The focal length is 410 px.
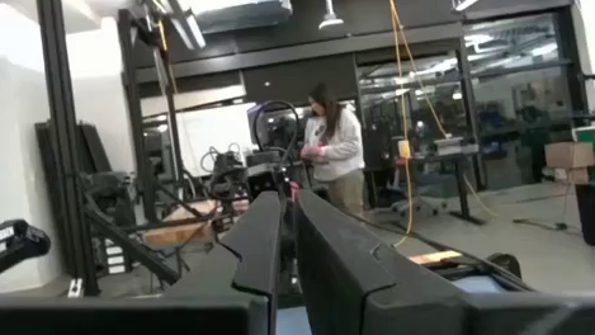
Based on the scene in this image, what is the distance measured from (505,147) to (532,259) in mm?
2220

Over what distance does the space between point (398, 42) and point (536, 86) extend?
171.2 centimetres

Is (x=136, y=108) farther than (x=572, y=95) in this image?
No

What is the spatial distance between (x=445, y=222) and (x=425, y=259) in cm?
388.0

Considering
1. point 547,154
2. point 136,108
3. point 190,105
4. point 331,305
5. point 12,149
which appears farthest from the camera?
point 547,154

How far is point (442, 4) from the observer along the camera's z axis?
488.7cm

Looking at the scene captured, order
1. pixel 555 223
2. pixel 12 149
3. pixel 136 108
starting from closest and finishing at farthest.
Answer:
pixel 136 108 → pixel 12 149 → pixel 555 223

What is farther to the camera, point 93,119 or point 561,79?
point 561,79

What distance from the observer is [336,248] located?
7.6 centimetres

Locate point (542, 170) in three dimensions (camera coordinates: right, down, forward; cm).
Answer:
(285.6, 2.7, 514.1)

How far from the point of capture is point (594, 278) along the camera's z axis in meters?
2.754

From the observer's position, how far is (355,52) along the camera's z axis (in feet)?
15.780

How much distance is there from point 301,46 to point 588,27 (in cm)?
320.1

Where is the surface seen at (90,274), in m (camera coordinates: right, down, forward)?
(-0.379, 0.197, 0.731)

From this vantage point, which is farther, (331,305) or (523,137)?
(523,137)

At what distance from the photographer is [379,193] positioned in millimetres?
4775

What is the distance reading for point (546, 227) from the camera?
3.895 metres

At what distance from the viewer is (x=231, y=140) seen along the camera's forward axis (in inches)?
172.17

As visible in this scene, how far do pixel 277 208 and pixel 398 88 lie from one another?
5017 millimetres

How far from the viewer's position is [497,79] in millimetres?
5028

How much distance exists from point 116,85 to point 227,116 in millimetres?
1279

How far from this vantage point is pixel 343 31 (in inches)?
188.47

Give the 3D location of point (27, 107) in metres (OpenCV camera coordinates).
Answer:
(-2.591, -0.572, 3.665)
